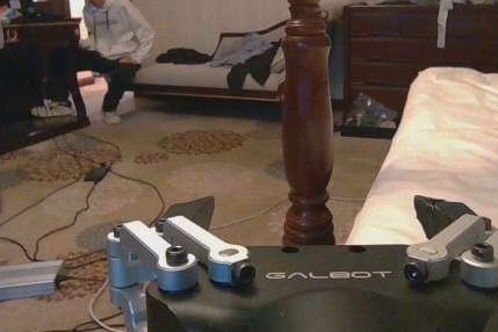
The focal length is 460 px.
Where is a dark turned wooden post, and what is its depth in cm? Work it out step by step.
Location: (307, 106)
Opposite edges: (284, 37), (326, 36)
Apparent size = sqrt((326 - 284)**2 + (37 - 36)**2) = 42 px
Real size ~ 7.6 cm
Depth = focal length * real size / apparent size = 460 * 7.6 / 42 = 83.2 cm
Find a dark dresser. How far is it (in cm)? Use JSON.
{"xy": [389, 37], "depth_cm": 327.4}
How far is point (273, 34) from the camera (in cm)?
389.7
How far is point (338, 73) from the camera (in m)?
3.91
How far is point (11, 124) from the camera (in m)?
3.26
